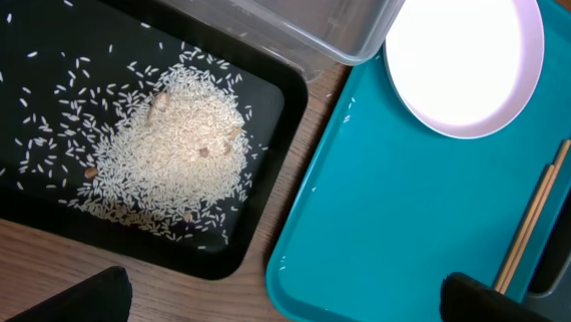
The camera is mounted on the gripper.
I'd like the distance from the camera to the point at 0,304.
10.5 inches

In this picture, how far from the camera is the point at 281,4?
11.9 inches

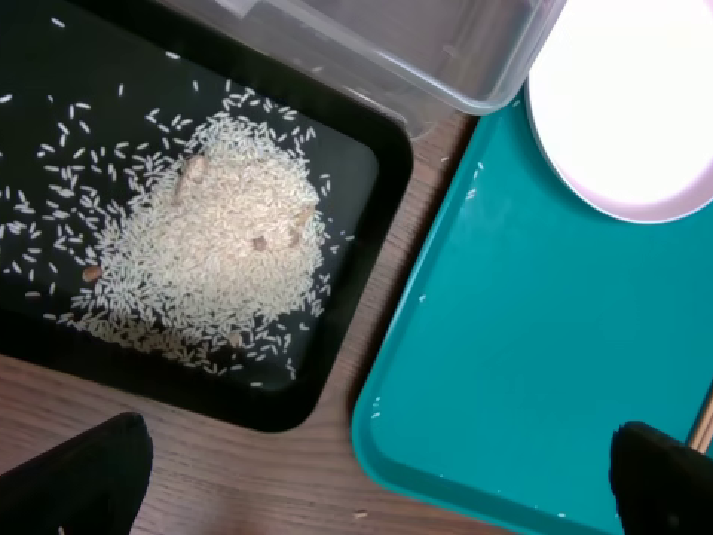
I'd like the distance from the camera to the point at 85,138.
10.7 inches

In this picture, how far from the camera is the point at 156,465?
11.8 inches

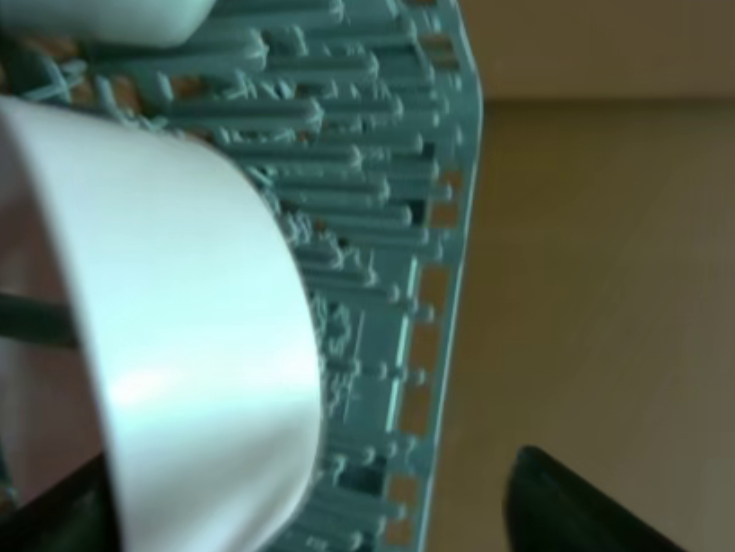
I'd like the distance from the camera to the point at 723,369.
26.9 inches

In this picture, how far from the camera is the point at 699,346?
27.3 inches

